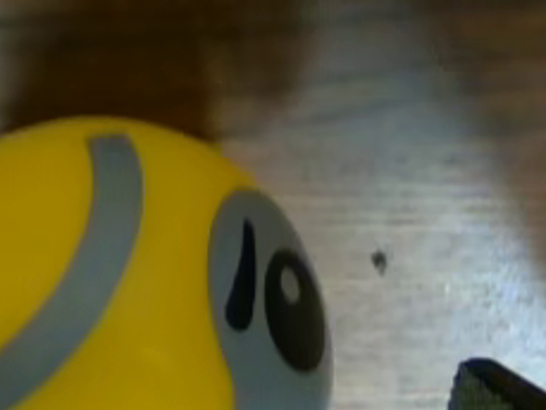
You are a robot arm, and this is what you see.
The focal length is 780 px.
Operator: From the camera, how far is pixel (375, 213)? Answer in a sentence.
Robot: Pixel (375, 213) sits 0.128 m from the camera.
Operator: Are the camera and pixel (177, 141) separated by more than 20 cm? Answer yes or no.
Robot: No.
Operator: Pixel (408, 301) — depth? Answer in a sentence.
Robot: Pixel (408, 301) is at a depth of 0.140 m.
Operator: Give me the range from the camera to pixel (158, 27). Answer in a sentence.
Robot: The estimated depth of pixel (158, 27) from the camera is 0.104 m.
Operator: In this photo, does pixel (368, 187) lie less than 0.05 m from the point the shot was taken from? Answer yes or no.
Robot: No.
